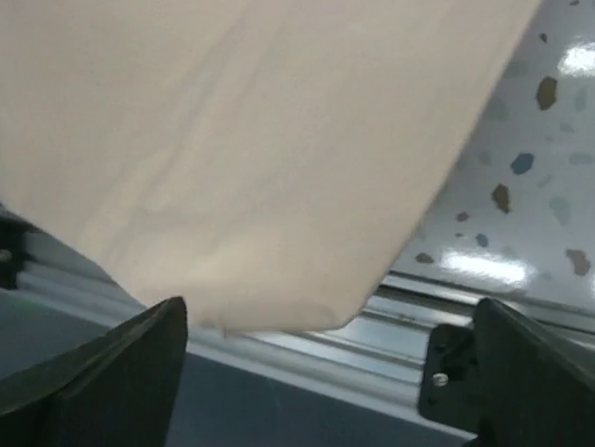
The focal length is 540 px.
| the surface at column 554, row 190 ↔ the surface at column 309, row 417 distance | 25.2 centimetres |
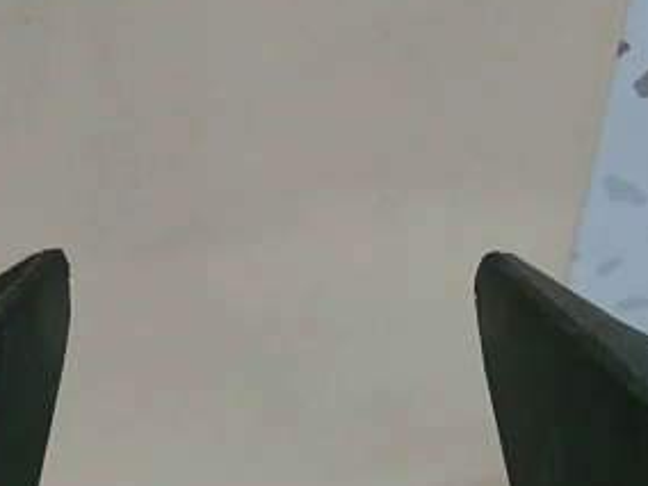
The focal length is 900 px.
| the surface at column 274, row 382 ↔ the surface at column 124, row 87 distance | 12.4 centimetres |
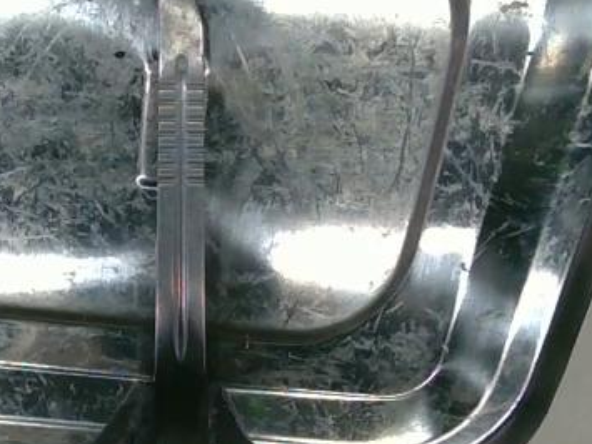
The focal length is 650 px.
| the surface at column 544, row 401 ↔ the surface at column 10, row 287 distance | 12.6 centimetres |
